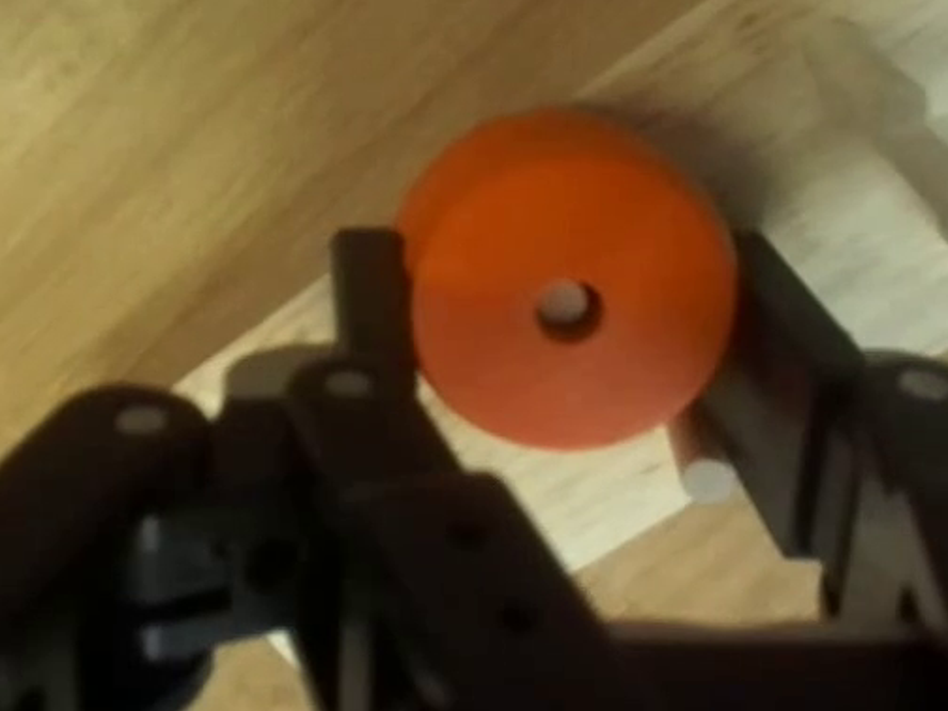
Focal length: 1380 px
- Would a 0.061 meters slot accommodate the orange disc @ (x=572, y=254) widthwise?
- Yes
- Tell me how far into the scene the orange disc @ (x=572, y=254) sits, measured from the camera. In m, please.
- 0.149 meters
